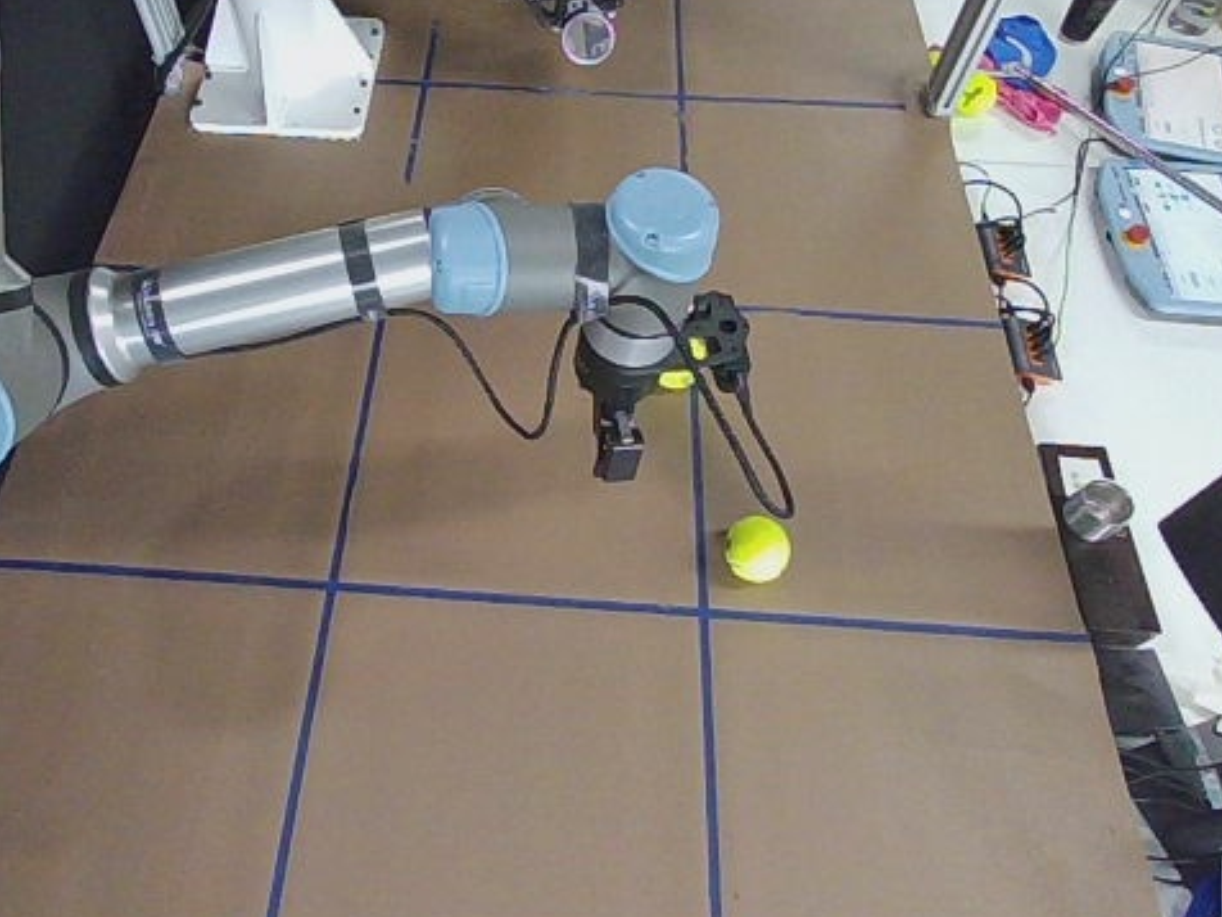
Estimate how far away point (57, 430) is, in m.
1.121
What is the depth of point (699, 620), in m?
1.001
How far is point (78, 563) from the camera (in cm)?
103.5
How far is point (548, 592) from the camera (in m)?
1.019
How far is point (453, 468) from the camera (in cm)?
110.2
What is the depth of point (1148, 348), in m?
1.325
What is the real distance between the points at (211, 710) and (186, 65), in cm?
95.3
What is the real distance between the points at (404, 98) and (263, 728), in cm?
91.1
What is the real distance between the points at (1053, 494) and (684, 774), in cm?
54.8
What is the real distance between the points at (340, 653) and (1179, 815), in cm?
87.8
